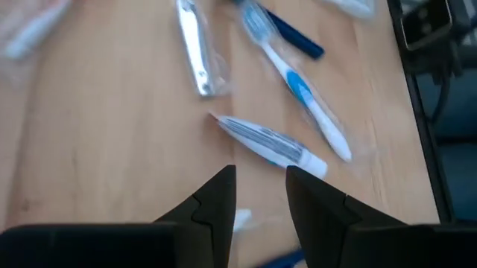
What's the distance to the toothbrush from the camera position (cm)? Format: JSON
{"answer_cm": 20.5}
Compared to 4 centimetres, is the white-and-blue tube wider? Format: JSON
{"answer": false}
Could you estimate how far the white-and-blue tube is from the camera (cm)? Format: JSON
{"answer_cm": 17.3}
What is the longest measurement of the white-and-blue tube (cm)? Format: JSON
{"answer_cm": 9.9}
Report the point-to-point distance between the toothbrush at (299,85) and the white-and-blue tube at (272,145). Give it in cm. Format: JSON
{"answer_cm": 6.5}
